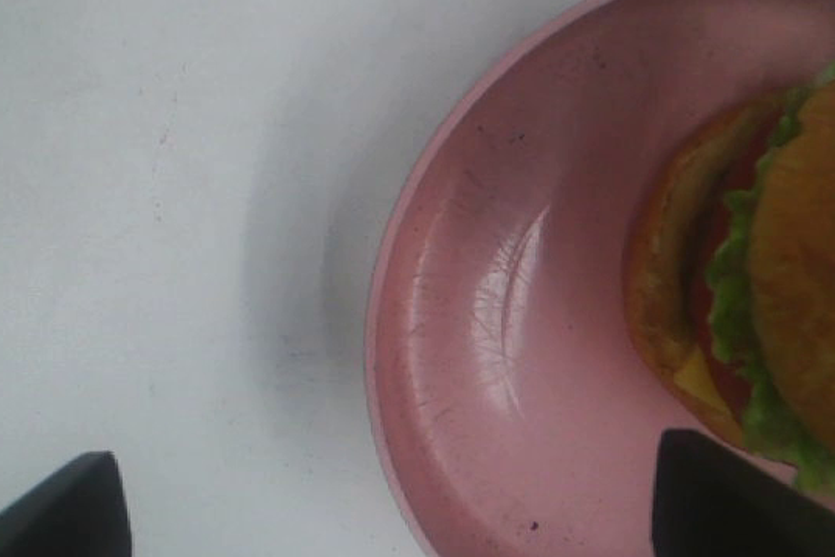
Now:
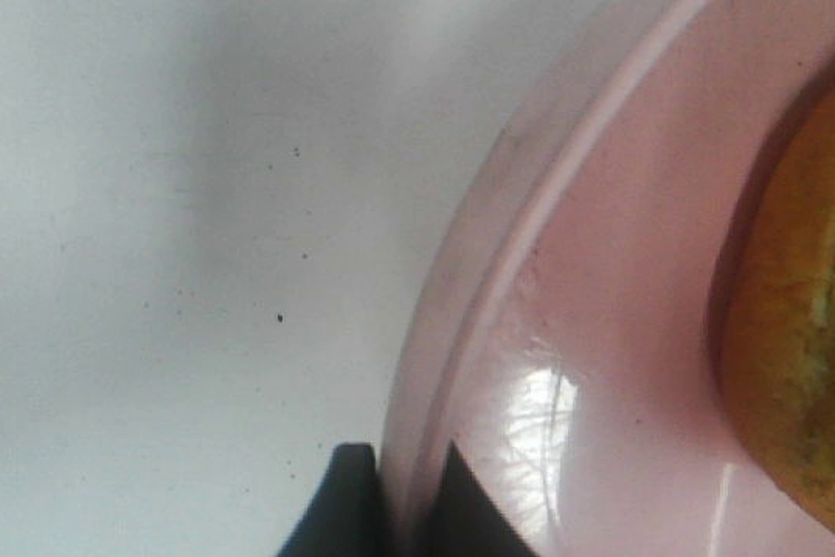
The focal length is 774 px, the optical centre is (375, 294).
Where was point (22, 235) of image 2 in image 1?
[194, 427]
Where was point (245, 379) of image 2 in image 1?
[349, 533]
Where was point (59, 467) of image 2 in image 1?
out of view
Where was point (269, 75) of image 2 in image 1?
[365, 311]
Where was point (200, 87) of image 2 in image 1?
[315, 323]
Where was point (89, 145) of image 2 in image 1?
[239, 366]
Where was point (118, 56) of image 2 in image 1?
[259, 308]
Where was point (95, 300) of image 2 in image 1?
[240, 471]
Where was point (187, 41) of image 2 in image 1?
[305, 293]
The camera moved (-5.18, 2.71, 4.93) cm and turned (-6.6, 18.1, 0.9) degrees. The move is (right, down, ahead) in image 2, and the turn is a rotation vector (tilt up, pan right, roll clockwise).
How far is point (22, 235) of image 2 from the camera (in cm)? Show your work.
Match in image 1: (194, 427)
Lens distortion: small
Without the rotation = (194, 427) rotated by (6.6, -18.1, -0.9) degrees = (-88, 353)
Disparity in y = 353 − 235 = 118 px
Pixels from centre = 353 − 294 = 59 px
Depth = (focal length × move down − pixels from centre × move ahead) ÷ disparity = (774 × 2.71 − 59 × 4.93) ÷ 118 = (2097.54 − 290.87) ÷ 118 = 1806.67 ÷ 118 = 15.3 cm
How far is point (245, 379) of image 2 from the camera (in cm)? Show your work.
Match in image 1: (349, 533)
Lens distortion: small
Without the rotation = (349, 533) rotated by (6.6, -18.1, -0.9) degrees = (101, 452)
Disparity in x = 101 − 245 = -144 px
Pixels from centre = 101 − 375 = -274 px
Depth = (focal length × move right − pixels from centre × move ahead) ÷ disparity = (774 × (-5.18) − (-274) × 4.93) ÷ (-144) = (-4009.32 − (-1350.82)) ÷ (-144) = -2658.5 ÷ (-144) = 18.5 cm
